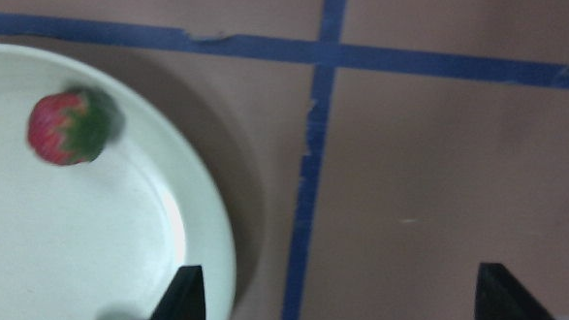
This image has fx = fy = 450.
Would tapping the plate located at <90, 240> from the right move it closer to the middle of the image?
Answer:
No
If the gripper visits the strawberry located at <71, 125> and then comes home, is the homeward part of the trip rightward as seen from the wrist camera?
Answer:
Yes
